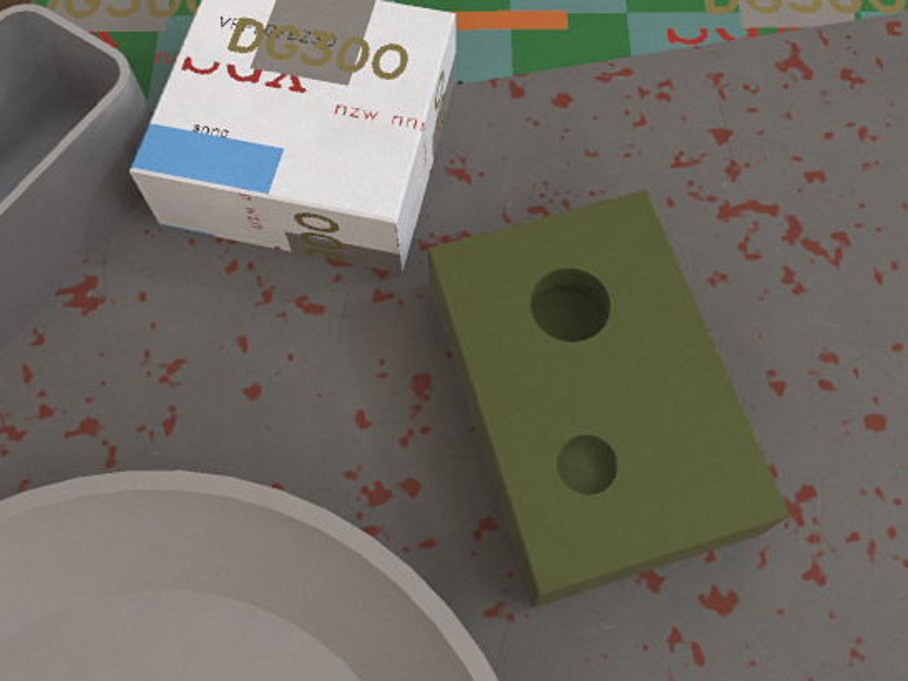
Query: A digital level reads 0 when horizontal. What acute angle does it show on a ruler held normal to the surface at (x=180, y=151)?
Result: 90 degrees
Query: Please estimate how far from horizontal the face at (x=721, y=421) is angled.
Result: 0 degrees
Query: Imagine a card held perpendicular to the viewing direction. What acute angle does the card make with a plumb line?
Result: 68 degrees
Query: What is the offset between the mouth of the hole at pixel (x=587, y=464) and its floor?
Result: 0.5 cm
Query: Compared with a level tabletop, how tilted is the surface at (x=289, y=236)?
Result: 90 degrees
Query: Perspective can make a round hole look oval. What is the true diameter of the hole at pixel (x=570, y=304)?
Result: 2.0 cm
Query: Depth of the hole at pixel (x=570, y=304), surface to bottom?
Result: 1.4 cm
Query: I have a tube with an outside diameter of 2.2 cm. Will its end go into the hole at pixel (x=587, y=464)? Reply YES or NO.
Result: NO
